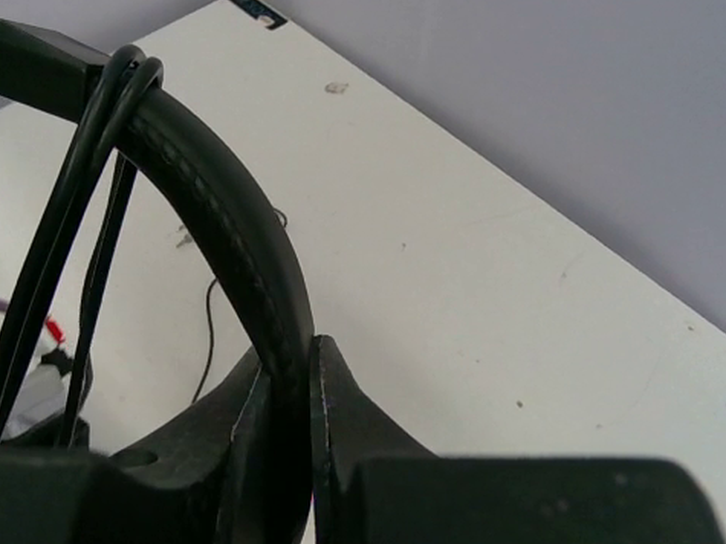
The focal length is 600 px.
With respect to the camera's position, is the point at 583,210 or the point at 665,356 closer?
the point at 665,356

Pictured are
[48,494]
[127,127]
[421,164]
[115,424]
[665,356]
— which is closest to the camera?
[48,494]

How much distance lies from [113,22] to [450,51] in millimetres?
483

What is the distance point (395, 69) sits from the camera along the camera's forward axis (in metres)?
0.796

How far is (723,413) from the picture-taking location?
0.582 meters

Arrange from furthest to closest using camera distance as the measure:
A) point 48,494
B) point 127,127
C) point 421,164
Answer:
point 421,164 > point 127,127 > point 48,494

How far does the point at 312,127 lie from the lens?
30.03 inches

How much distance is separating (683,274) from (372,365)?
1.113ft

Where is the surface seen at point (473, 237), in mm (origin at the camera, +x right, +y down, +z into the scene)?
(122, -38, 680)

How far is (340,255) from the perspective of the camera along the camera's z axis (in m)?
0.656

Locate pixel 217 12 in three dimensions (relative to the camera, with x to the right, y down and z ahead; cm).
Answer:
(-21.7, -38.8, 88.5)

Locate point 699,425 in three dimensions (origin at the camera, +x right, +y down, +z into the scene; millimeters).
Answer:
(314, 144, 574)

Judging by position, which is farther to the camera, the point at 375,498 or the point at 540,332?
the point at 540,332

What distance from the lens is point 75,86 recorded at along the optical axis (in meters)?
0.104

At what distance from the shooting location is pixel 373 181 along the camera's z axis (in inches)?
28.31

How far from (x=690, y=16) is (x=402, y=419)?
0.414 meters

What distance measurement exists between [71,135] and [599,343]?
2.183ft

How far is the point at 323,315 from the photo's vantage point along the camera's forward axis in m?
0.615

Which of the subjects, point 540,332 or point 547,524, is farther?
point 540,332

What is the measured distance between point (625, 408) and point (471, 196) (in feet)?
0.930

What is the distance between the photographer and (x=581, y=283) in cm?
65.4

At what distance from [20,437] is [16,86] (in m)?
0.295

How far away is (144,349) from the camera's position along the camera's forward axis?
0.582m
